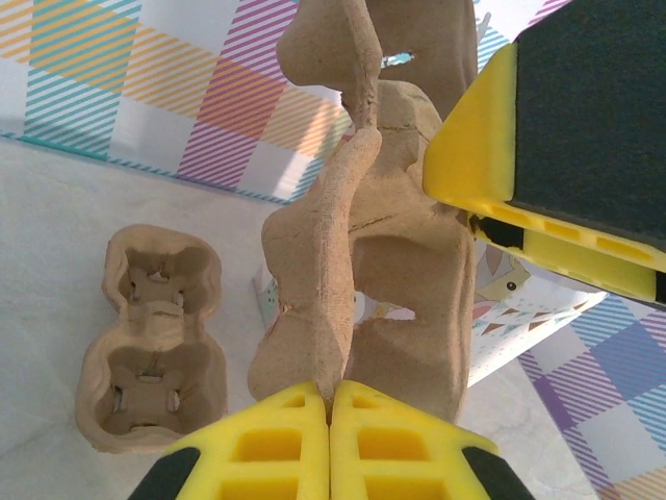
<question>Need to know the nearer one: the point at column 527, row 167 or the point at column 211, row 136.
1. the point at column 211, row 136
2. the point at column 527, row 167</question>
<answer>2</answer>
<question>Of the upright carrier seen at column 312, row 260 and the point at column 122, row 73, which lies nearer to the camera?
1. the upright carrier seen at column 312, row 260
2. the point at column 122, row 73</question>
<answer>1</answer>
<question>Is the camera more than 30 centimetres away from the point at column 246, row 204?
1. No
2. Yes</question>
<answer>2</answer>
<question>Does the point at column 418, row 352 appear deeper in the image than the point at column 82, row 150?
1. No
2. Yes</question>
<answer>1</answer>
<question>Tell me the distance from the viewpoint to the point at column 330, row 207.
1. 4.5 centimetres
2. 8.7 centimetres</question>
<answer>2</answer>
